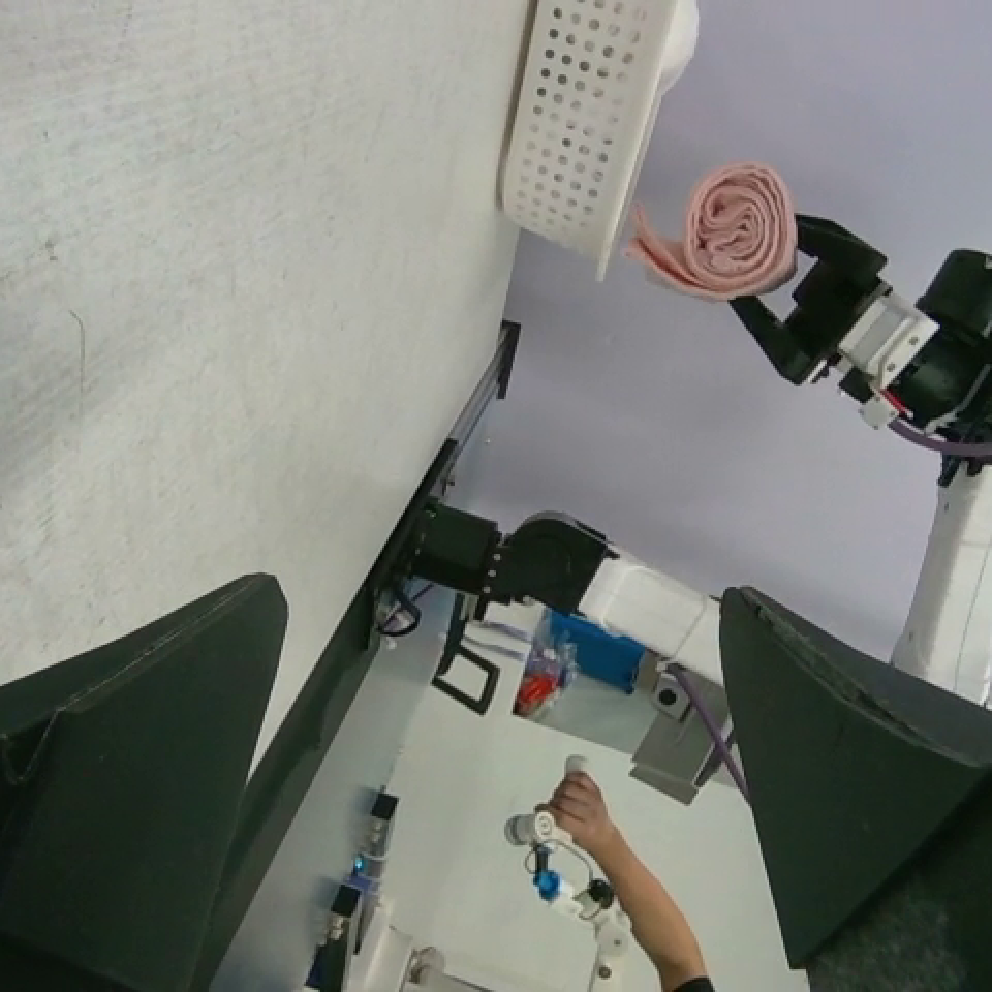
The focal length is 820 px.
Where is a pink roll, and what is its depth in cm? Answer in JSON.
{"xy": [726, 230], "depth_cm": 51.1}
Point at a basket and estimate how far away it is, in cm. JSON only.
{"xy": [581, 114], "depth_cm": 50.1}
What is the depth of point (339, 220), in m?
0.304
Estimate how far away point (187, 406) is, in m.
0.235
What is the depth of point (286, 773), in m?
0.490
